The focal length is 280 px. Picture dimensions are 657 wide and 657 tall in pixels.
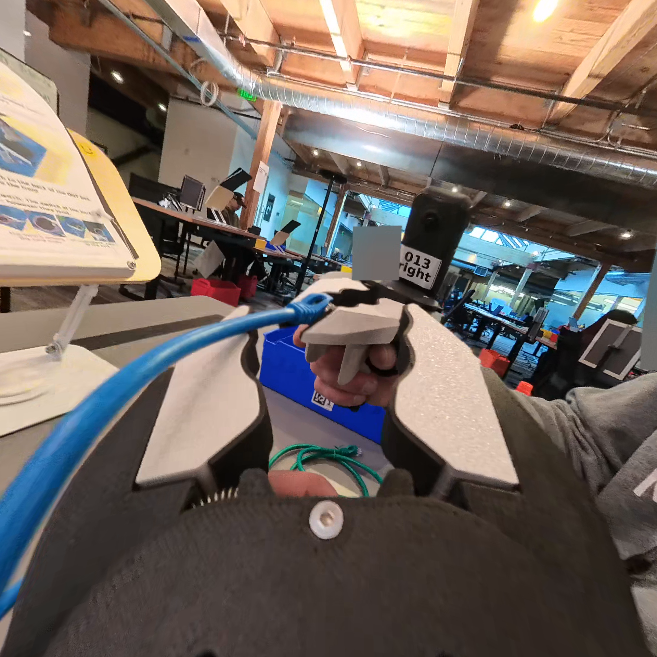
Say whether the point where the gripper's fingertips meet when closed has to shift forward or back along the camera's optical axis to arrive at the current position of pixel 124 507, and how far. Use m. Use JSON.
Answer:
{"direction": "back", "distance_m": 0.088}

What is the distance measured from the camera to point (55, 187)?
342 mm

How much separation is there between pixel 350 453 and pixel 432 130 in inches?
162.49

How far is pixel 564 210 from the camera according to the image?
3.612 metres

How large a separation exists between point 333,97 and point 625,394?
14.446 ft

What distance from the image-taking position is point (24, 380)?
1.135 feet

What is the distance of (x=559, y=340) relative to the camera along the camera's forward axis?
2.329 m

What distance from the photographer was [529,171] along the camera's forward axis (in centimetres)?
358.2

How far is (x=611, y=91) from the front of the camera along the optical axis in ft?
9.446

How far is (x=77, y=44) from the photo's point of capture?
15.668ft

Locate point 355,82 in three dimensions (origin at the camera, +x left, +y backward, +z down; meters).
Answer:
(-0.349, -3.577, -3.195)

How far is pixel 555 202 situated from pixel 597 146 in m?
0.720

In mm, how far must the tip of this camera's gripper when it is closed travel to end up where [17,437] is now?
375

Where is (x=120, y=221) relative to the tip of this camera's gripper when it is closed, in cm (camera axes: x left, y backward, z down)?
(30.8, -26.4, -14.7)

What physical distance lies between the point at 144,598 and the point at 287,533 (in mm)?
22

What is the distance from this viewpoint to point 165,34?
13.957 ft

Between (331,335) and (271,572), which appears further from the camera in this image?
(331,335)

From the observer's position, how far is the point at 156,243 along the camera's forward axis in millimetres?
2342

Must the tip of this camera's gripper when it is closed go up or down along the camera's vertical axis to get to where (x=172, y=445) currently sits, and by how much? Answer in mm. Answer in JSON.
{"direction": "down", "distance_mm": 38}

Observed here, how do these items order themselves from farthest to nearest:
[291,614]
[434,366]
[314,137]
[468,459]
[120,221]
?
[314,137], [120,221], [434,366], [468,459], [291,614]

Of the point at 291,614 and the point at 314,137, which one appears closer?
the point at 291,614

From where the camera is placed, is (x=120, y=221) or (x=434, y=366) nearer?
(x=434, y=366)

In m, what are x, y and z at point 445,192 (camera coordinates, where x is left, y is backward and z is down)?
(-0.089, -0.209, -0.103)

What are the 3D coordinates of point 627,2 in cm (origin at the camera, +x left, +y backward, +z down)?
(-234.0, -215.8, -254.9)

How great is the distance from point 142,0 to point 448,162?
4.789 meters

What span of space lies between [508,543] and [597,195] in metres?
5.052

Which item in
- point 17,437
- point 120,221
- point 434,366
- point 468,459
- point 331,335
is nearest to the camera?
point 468,459
